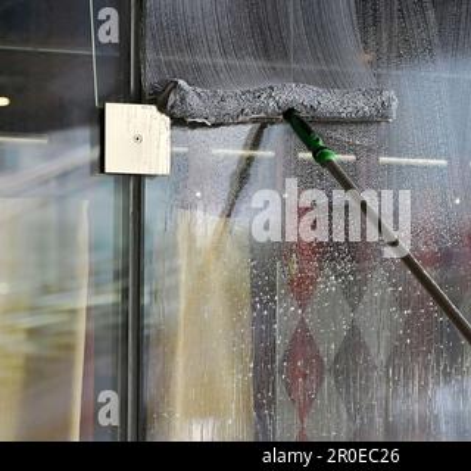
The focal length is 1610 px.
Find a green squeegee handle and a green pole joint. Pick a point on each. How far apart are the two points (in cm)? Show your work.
Green squeegee handle: at (427, 283), depth ≈ 258.1 cm
Green pole joint: at (309, 137), depth ≈ 255.3 cm
Gap across the image ≈ 29.9 cm
Depth gap = 258.1 - 255.3 = 2.8 cm
Straight-line distance = √(gap across the image² + depth gap²) = √(29.9² + 2.8²) = 30.0 cm
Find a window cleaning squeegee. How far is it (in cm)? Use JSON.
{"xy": [340, 112], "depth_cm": 259.8}
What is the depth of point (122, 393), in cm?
247.6
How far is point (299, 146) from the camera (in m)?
2.581
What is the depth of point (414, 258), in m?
2.634
